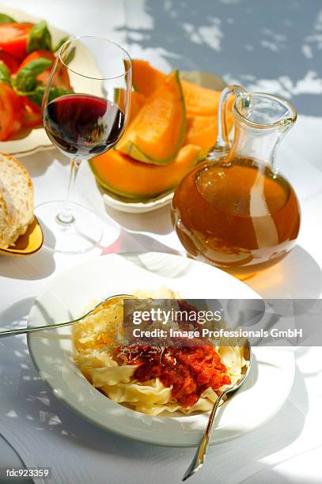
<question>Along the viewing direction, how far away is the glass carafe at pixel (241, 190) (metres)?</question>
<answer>That's 1.061 m.</answer>
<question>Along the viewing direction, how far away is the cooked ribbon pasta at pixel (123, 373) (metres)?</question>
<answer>That's 0.917 m.</answer>
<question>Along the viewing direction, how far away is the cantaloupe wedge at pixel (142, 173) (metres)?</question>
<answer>That's 1.168 m.</answer>
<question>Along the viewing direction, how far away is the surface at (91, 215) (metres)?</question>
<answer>That's 1.173 m.</answer>
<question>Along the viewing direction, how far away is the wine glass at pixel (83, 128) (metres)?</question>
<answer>That's 1.036 m.</answer>
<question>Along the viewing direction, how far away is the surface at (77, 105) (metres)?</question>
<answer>That's 1.042 m.</answer>
